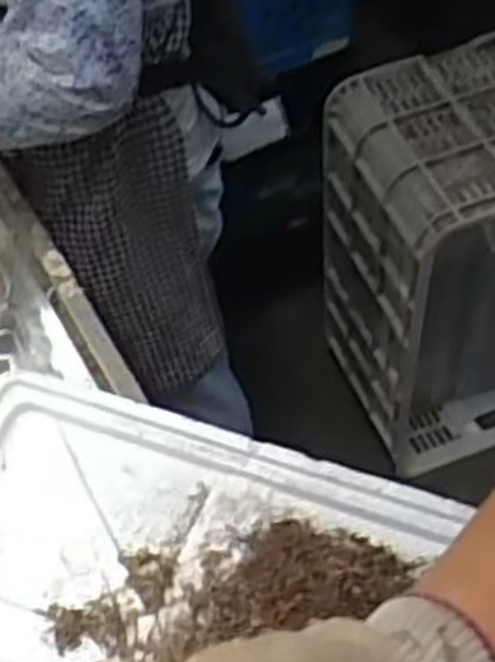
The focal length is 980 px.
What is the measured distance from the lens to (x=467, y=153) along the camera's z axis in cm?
134.7

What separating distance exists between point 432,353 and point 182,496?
3.260 ft

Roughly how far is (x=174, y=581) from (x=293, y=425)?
1.017 metres

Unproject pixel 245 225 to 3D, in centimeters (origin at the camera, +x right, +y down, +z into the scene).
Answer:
(-0.3, -19.4, 187.7)

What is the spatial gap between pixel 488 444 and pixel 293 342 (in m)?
0.399

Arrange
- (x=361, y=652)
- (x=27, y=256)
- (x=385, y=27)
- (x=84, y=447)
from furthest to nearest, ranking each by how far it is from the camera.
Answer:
(x=385, y=27) > (x=27, y=256) > (x=84, y=447) > (x=361, y=652)

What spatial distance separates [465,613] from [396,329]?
3.778 feet

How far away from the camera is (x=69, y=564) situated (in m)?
0.699

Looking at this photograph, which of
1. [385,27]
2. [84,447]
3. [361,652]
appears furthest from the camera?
[385,27]

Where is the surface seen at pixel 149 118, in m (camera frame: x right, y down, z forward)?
(-0.095, -0.204, 0.993)

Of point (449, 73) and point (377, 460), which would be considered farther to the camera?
point (377, 460)

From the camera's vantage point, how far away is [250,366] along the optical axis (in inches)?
68.79

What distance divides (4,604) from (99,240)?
470mm

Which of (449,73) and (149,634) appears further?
(449,73)

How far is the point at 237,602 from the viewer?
640 mm

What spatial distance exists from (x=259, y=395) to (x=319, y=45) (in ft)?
1.882

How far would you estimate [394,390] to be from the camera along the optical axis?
1.553 meters

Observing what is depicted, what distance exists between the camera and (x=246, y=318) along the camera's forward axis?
1.863 m

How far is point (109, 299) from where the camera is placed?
1.108 metres

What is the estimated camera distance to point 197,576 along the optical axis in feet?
2.220

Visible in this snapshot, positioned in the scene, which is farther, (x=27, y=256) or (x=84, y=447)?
(x=27, y=256)

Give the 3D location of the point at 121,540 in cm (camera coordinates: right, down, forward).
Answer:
(-9.3, 15.3, 70.8)

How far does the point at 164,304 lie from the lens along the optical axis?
1.156m
